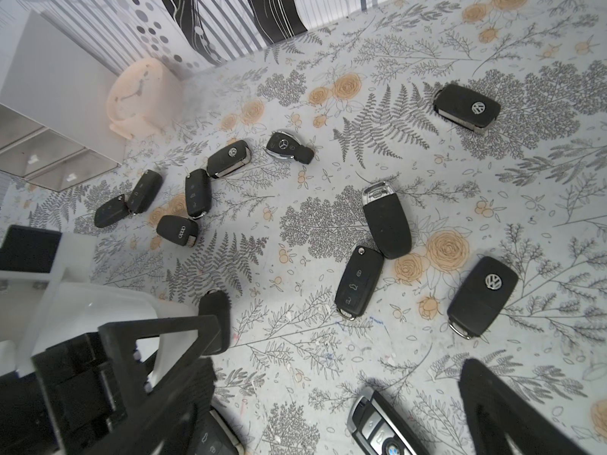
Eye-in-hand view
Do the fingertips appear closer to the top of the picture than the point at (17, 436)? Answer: Yes.
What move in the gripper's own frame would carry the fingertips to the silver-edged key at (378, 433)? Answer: 34 mm right, 153 mm down and 58 mm forward in the gripper frame.
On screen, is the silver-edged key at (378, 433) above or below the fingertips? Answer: The silver-edged key at (378, 433) appears below the fingertips in the shot.
